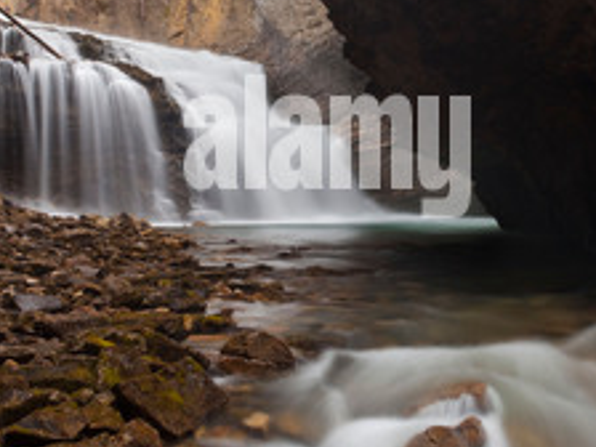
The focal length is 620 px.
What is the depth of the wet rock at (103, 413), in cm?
326.0
